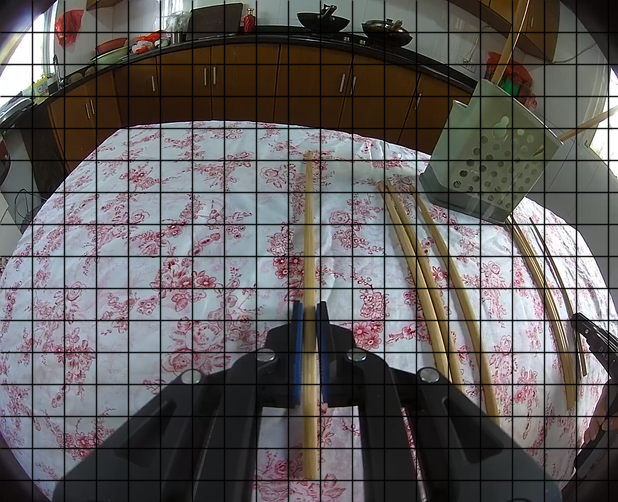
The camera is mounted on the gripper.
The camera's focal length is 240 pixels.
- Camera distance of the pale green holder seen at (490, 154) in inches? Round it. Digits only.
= 7
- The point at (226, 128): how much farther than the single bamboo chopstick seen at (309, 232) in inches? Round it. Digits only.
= 4
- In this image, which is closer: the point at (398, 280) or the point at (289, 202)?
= point at (398, 280)
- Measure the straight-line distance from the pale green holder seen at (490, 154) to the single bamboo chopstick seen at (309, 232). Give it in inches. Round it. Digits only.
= 8
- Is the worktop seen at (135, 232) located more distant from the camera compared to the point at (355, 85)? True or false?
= false
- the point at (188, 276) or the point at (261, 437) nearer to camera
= point at (261, 437)
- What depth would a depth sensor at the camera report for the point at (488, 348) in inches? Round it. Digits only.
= 5
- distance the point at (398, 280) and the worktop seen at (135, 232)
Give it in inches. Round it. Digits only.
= 8
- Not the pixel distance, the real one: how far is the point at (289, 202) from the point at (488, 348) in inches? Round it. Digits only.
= 8
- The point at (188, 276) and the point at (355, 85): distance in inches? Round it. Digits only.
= 52
